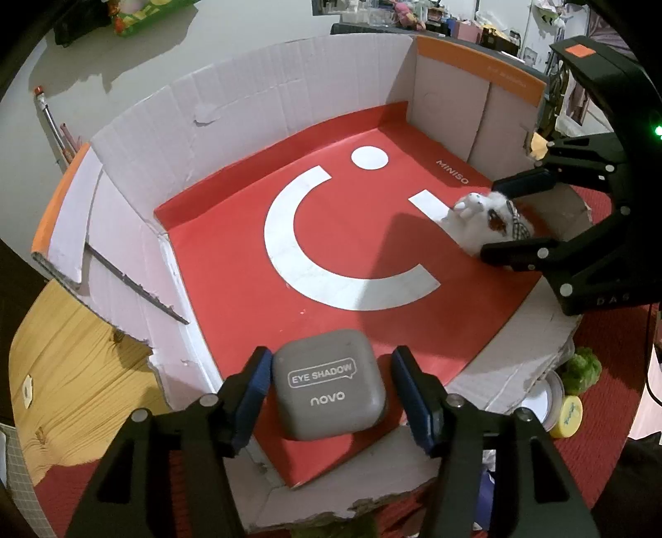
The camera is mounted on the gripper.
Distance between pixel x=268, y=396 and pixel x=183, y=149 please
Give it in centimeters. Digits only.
16.7
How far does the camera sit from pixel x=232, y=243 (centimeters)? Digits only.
16.6
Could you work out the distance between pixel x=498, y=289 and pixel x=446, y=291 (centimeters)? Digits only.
3.9
